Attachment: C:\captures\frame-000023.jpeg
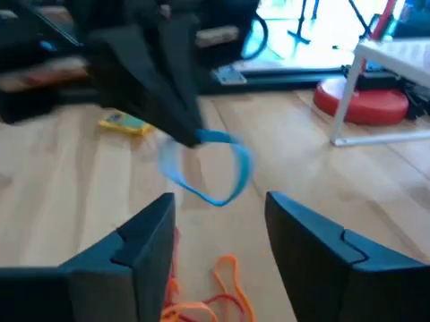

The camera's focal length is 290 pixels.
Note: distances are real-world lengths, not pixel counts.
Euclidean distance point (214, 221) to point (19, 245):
180 mm.
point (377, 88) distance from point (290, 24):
3896 mm.
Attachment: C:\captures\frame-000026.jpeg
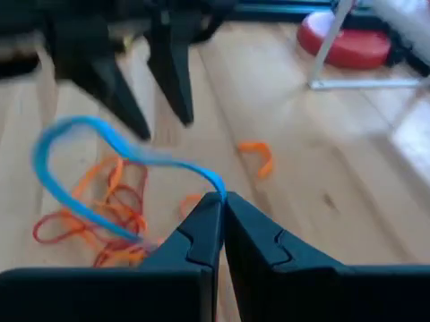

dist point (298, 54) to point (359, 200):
265 mm.
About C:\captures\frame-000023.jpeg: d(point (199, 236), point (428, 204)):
250 mm.
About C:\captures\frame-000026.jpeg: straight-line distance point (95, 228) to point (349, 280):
226 mm.
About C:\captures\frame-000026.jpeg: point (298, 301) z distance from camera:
50 mm.
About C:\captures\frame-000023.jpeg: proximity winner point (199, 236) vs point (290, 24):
Point (199, 236).
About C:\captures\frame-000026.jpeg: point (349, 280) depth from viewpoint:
37 mm.
